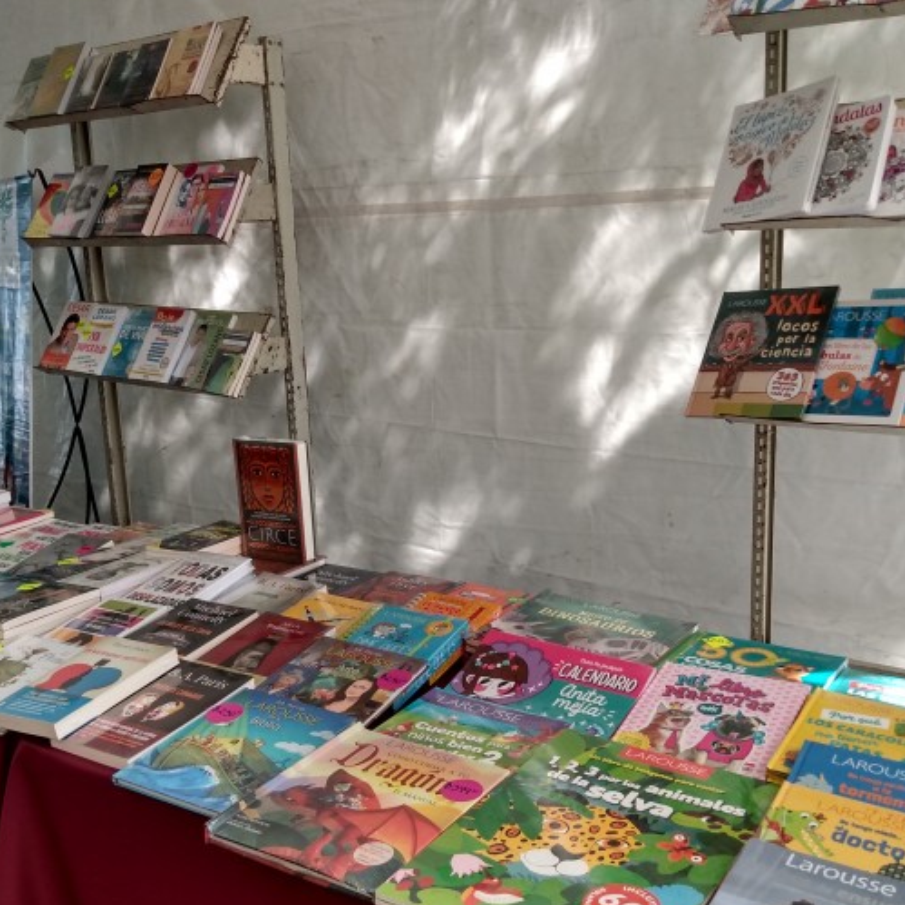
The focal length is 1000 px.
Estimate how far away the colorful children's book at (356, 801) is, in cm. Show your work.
Endpoints: (207, 837), (508, 771)
Physical size ≈ 37.4 cm
Size in the image = √((508 − 207)² + (837 − 771)²) = 308 px
Distance from the camera = focal length × physical size ÷ size in the image = 1000 × 37.4 ÷ 308 = 121.4 cm
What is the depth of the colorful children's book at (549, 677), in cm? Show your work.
Endpoints: (461, 661), (634, 705)
Physical size ≈ 27.3 cm
Size in the image = √((634 − 461)² + (705 − 661)²) = 179 px
Distance from the camera = focal length × physical size ÷ size in the image = 1000 × 27.3 ÷ 179 = 152.5 cm
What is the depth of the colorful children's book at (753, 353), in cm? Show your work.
Endpoints: (687, 416), (837, 287)
Physical size ≈ 32.6 cm
Size in the image = √((837 − 687)² + (416 − 287)²) = 198 px
Distance from the camera = focal length × physical size ÷ size in the image = 1000 × 32.6 ÷ 198 = 164.6 cm
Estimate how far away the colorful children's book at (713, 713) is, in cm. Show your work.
Endpoints: (614, 739), (811, 688)
Physical size ≈ 28.5 cm
Size in the image = √((811 − 614)² + (739 − 688)²) = 203 px
Distance from the camera = focal length × physical size ÷ size in the image = 1000 × 28.5 ÷ 203 = 140.4 cm
